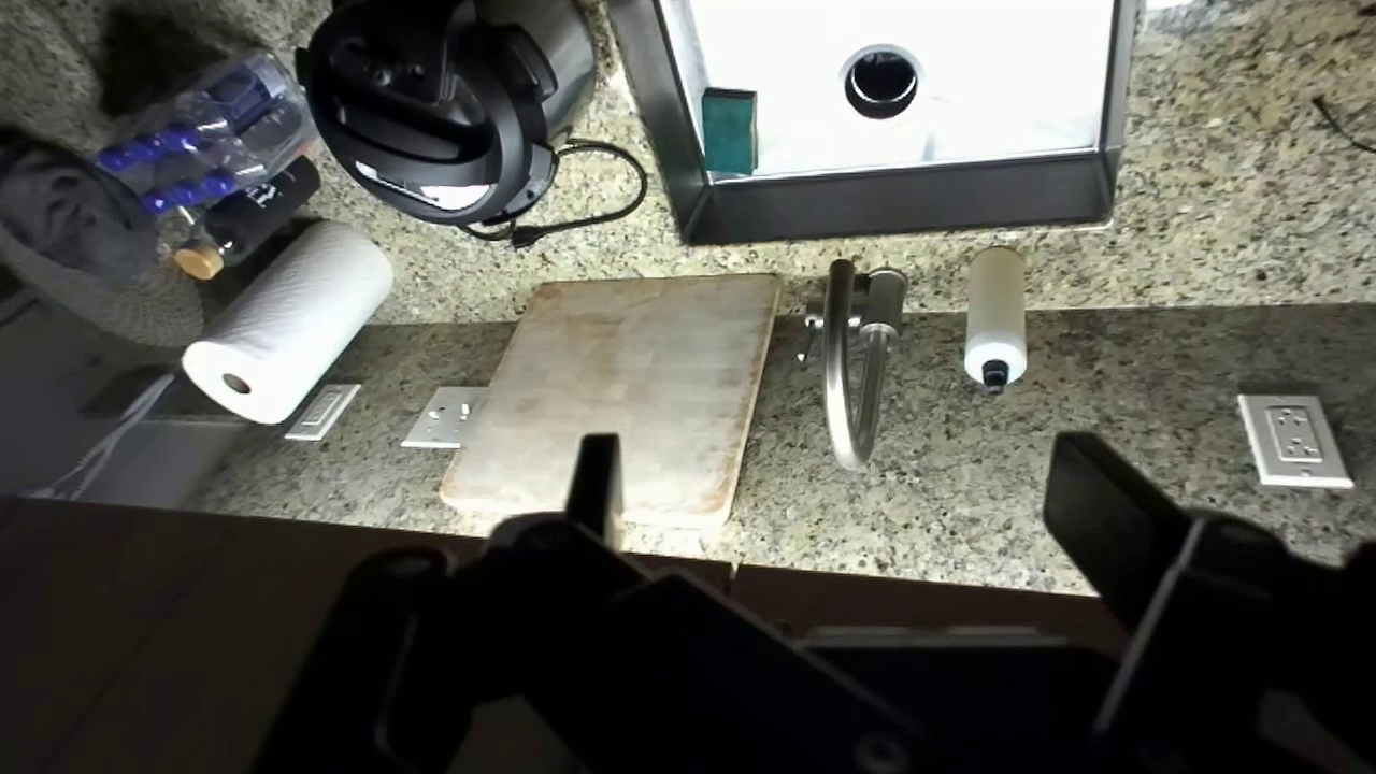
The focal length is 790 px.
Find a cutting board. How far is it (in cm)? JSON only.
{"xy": [632, 361], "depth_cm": 103.0}
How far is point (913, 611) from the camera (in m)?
0.428
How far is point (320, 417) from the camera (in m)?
1.218
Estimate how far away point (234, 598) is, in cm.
56.1
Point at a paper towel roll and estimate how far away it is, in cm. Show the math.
Position in the image: (255, 363)
Opposite edges: (218, 402), (371, 242)
Size in the image = sqrt((371 - 218)^2 + (402 - 242)^2) = 221 px
True size: about 31.9 cm
Depth = focal length * true size / size in the image = 790 * 31.9 / 221 = 114.0 cm
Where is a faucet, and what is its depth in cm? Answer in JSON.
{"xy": [847, 302], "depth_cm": 72.1}
